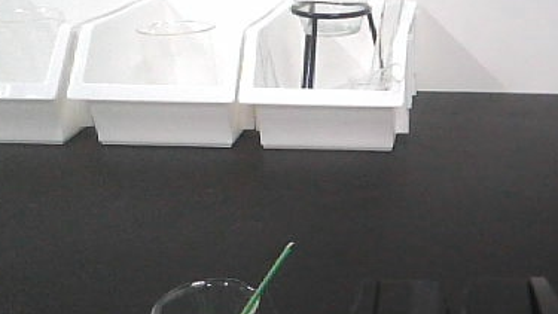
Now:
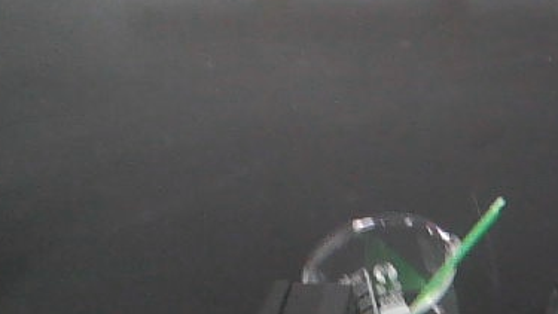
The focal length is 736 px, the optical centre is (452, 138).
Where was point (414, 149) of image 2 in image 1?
[219, 263]
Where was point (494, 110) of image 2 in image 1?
[283, 237]
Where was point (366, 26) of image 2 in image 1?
[176, 176]
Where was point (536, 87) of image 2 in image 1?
[316, 221]
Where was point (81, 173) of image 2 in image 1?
out of view
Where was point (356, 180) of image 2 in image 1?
[170, 286]
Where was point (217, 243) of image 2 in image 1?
out of view
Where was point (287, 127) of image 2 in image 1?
[108, 249]
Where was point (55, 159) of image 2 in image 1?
out of view
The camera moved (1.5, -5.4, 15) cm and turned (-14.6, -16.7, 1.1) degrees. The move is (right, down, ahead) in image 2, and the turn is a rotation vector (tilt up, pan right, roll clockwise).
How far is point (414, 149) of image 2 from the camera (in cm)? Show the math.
In image 1: (219, 263)
Lens distortion: small
Without the rotation = (219, 263) rotated by (14.6, 16.7, -1.1) degrees = (444, 74)
Parallax in y = 74 - 149 = -75 px
Pixels from centre = 74 - 138 = -64 px
Depth = (focal length * move down - pixels from centre * move ahead) / parallax = (736 * (-5.4) - (-64) * 15) / (-75) = (-3974.4 - (-960)) / (-75) = -3014.4 / (-75) = 40.2 cm
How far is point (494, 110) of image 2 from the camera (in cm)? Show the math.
In image 1: (283, 237)
Lens distortion: small
Without the rotation = (283, 237) rotated by (14.6, 16.7, -1.1) degrees = (502, 48)
Parallax in y = 48 - 110 = -62 px
Pixels from centre = 48 - 138 = -90 px
Depth = (focal length * move down - pixels from centre * move ahead) / parallax = (736 * (-5.4) - (-90) * 15) / (-62) = (-3974.4 - (-1350)) / (-62) = -2624.4 / (-62) = 42.3 cm
